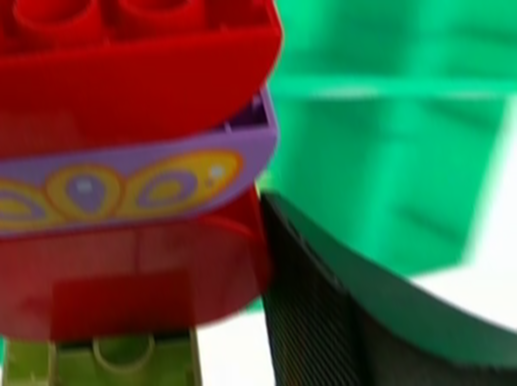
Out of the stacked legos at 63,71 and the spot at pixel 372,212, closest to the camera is the stacked legos at 63,71.
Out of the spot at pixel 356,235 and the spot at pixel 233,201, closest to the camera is the spot at pixel 233,201.
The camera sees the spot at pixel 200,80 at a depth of 8.9 centimeters.
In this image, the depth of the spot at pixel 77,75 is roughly 8.4 centimeters.
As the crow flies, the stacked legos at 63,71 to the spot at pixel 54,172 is 2.1 centimeters.
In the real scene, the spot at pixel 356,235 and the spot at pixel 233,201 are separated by 33.6 centimeters, point to point.
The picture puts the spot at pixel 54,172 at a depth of 9.9 centimeters.
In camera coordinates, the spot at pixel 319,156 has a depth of 46.2 centimeters.
